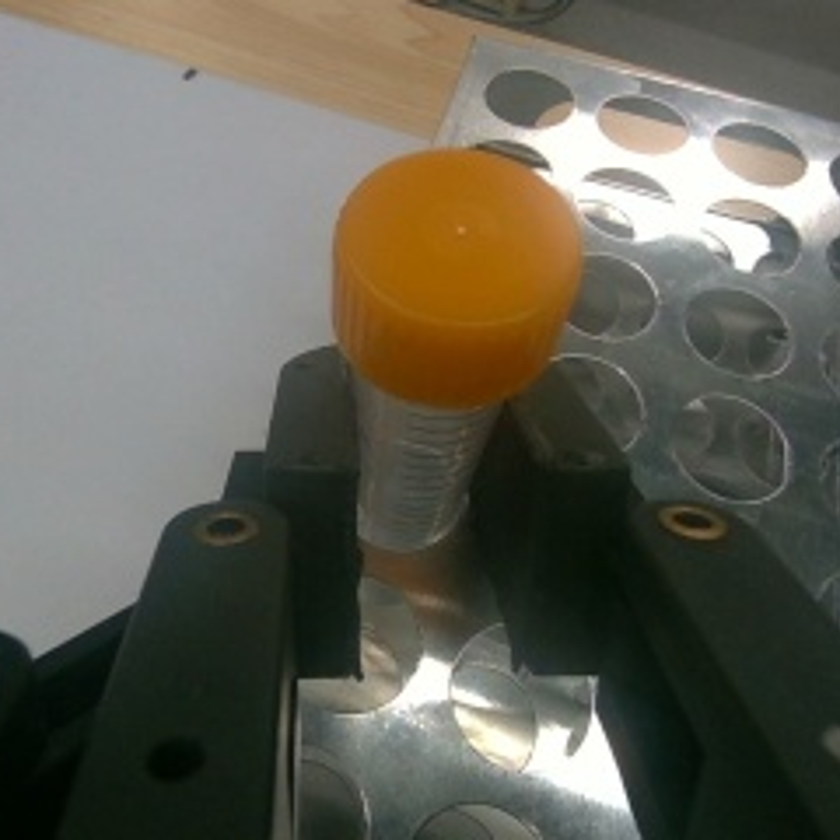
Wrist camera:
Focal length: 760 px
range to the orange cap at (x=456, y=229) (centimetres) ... 5.5
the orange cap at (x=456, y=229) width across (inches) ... 0.7
